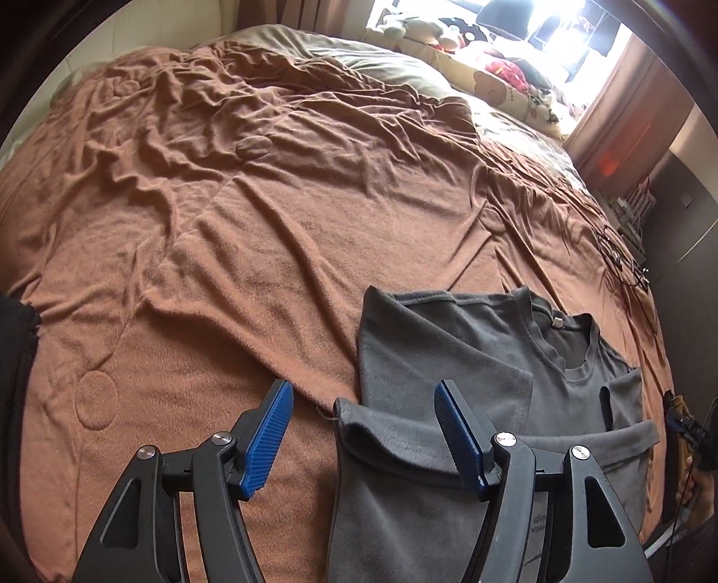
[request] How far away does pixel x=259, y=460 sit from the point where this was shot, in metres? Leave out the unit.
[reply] 0.074
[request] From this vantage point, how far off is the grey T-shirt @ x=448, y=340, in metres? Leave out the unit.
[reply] 0.248
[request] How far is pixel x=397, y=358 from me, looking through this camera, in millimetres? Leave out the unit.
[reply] 227
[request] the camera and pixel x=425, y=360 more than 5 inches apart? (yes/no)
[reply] Yes
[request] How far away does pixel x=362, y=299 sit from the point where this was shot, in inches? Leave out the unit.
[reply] 10.3
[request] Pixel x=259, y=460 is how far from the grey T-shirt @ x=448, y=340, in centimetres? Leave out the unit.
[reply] 20.9
